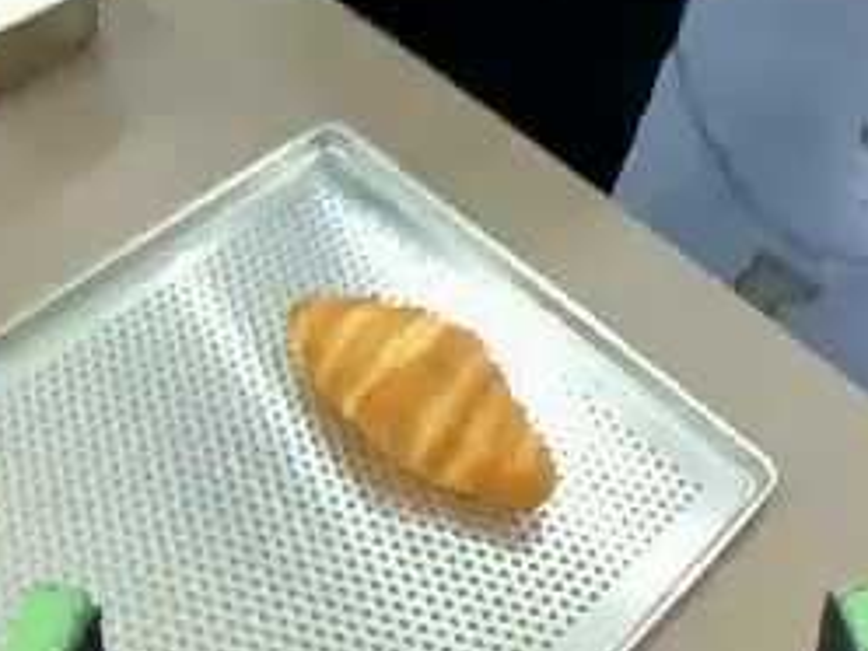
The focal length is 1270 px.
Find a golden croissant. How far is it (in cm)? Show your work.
Position in the image: (404, 376)
Edge pixels: (315, 295), (543, 498)
Size in pixels = sqrt((543 - 315)^2 + (498 - 295)^2) = 305 px
Real size: about 13.8 cm
Distance = focal length * real size / size in pixels = 1270 * 13.8 / 305 = 57.5 cm
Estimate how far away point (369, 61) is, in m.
0.736
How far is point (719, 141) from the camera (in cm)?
204.7
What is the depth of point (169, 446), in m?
0.552
